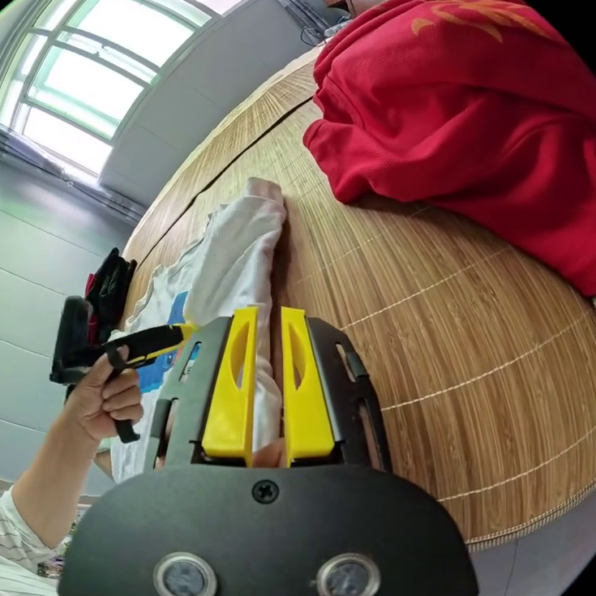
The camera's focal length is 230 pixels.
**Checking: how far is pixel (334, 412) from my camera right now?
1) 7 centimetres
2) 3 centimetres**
1)

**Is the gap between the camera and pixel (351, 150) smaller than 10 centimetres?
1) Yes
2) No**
2)

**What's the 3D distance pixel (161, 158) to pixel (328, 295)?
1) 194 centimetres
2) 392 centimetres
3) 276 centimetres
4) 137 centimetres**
3)

